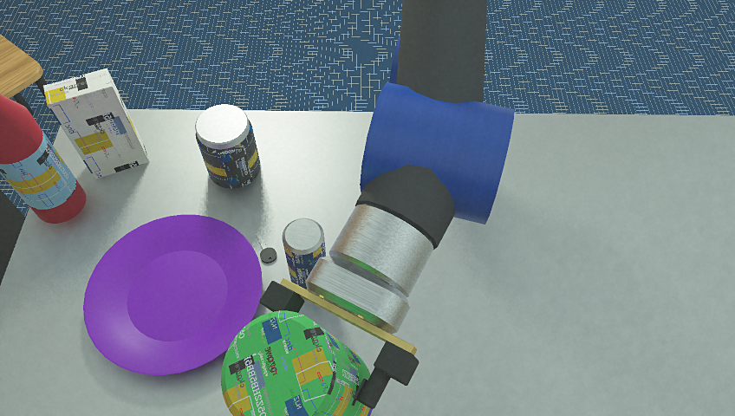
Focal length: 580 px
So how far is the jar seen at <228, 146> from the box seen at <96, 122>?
19.7 cm
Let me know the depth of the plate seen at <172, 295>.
81.7 cm
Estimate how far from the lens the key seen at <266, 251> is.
85.8 cm
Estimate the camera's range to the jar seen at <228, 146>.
83.5 cm
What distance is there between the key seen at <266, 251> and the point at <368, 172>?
45.7 cm
